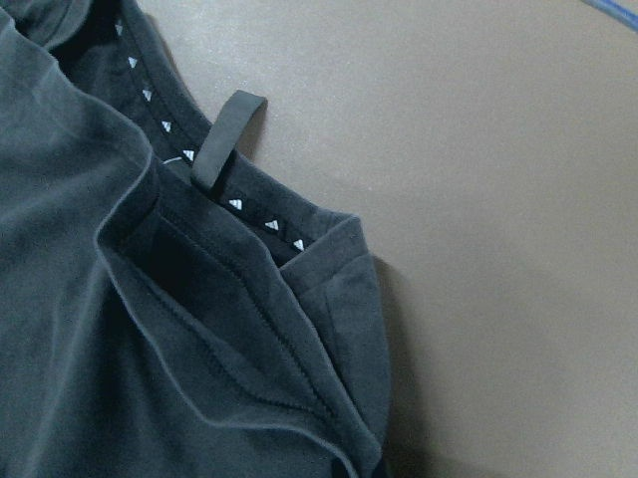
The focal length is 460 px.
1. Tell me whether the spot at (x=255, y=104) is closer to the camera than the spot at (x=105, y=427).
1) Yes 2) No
2)
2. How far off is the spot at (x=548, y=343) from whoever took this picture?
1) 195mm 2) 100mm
1)
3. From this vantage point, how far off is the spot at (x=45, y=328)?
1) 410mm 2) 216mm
2)
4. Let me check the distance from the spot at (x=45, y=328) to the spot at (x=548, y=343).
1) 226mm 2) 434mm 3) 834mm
1)
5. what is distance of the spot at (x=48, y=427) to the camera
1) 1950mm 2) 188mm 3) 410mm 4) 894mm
2)
